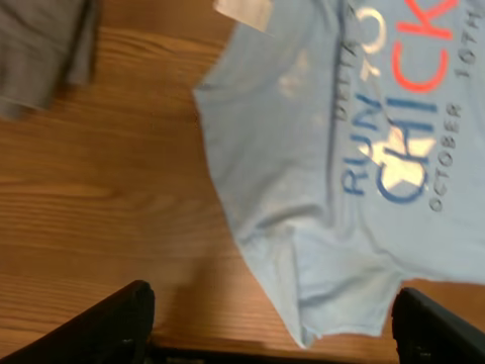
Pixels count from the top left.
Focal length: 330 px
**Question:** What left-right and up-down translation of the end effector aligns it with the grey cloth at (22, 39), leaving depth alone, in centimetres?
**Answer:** 19.0 cm left; 6.1 cm up

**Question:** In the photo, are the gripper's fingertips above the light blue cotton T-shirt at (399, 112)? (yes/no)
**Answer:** No

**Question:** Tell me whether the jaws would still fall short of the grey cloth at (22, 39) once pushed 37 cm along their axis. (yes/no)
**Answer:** No

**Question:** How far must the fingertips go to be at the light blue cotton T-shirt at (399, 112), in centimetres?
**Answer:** ~29.5 cm

